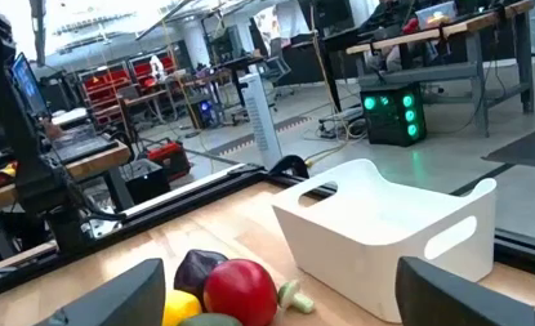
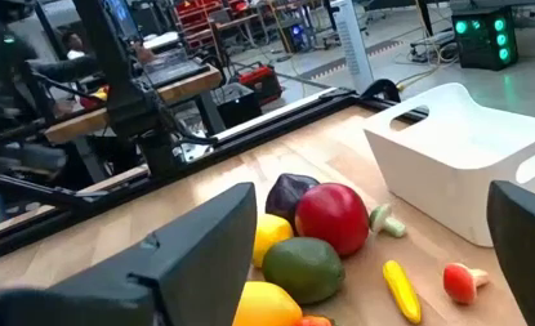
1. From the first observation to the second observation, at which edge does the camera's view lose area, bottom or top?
top
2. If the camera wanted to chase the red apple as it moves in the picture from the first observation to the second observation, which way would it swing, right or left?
right
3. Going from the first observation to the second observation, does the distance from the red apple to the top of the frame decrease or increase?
decrease
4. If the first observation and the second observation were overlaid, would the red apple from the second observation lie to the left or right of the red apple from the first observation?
right
